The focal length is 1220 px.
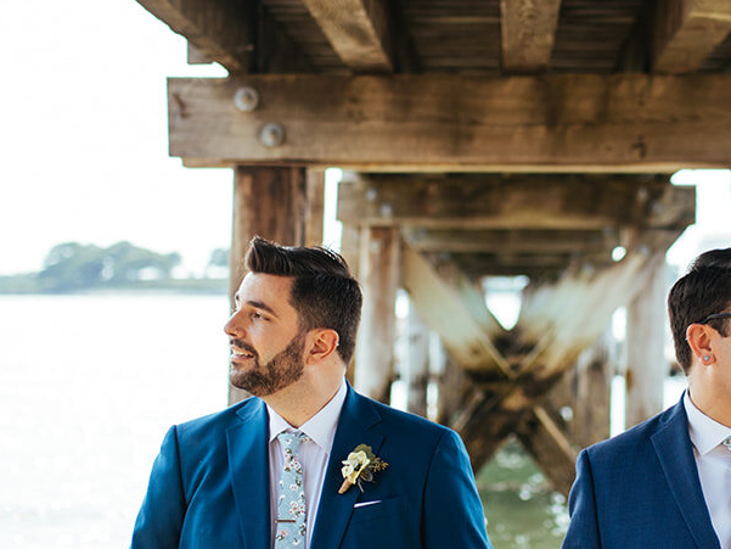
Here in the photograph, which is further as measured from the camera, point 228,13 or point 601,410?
point 601,410

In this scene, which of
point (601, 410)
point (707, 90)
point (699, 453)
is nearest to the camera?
point (699, 453)

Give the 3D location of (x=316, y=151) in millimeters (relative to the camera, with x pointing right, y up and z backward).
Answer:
(-195, 513, -5197)

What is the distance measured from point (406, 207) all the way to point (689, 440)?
6.79 m

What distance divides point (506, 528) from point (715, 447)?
1003 centimetres

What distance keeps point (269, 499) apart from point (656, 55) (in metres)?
3.13

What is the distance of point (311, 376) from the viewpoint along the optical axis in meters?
2.33

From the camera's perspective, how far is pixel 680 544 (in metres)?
2.03

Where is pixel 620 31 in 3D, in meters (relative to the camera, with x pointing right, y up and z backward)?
(1.26, 1.20, -5.96)

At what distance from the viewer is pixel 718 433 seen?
6.97ft

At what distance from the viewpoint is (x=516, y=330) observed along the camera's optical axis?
12.3 metres

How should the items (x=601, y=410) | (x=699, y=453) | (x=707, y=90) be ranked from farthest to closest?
(x=601, y=410)
(x=707, y=90)
(x=699, y=453)

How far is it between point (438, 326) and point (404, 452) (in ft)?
26.0

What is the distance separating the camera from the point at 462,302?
405 inches

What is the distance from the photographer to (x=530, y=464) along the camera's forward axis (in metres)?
16.9

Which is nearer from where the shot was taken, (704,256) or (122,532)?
(704,256)

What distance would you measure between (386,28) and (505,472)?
39.9ft

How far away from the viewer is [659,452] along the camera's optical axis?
212 centimetres

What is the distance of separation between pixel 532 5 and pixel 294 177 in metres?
1.61

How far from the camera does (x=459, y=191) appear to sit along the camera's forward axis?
29.8 ft

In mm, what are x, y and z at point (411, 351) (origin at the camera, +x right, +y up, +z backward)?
(553, -896, -14223)

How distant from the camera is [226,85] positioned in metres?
5.26

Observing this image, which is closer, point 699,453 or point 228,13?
point 699,453
